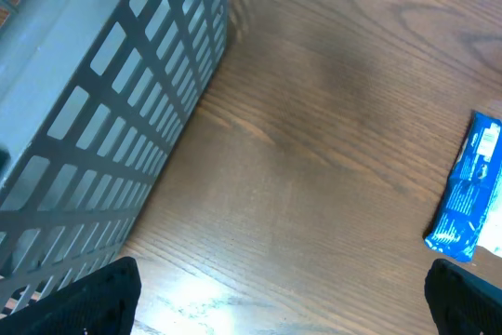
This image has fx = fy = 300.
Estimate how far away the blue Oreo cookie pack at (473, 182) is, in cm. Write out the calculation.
True span ≈ 18.3 cm
Edge pixels: (446, 254), (497, 120)
Span in pixels = √((497 - 446)² + (254 - 120)²) = 143 px
Distance from the camera = focal length × true span / span in pixels = 300 × 18.3 / 143 = 38.4 cm
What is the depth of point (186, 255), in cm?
35.5
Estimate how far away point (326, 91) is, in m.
0.403
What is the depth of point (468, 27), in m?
0.439
